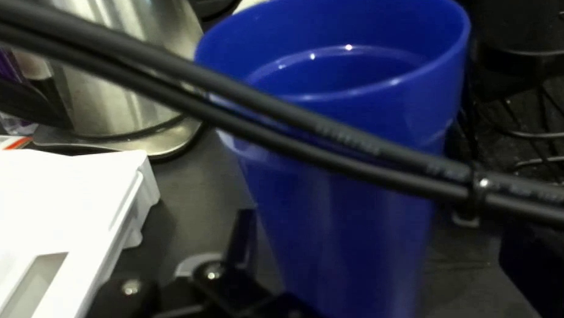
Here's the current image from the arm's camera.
<question>Need the farther of the dark counter at [181, 212] and the white case at [29, 219] from the camera.</question>
<answer>The dark counter.</answer>
<question>Camera-to-spot at [476, 84] range, in mm?</question>
<answer>249 mm.</answer>
<question>What distance separates the spot at [228, 117] from the camera, in mm?</question>
<answer>98 mm.</answer>
<question>How far is the spot at [71, 176] from where the picture was taken, in mm?</question>
<answer>268 mm.</answer>
<question>the spot at [320, 156] further than 60 mm from cam</question>
<answer>Yes.</answer>
<question>Hey, which is nearer the camera, the spot at [469, 77] or the spot at [29, 73]?</question>
<answer>The spot at [469, 77].</answer>
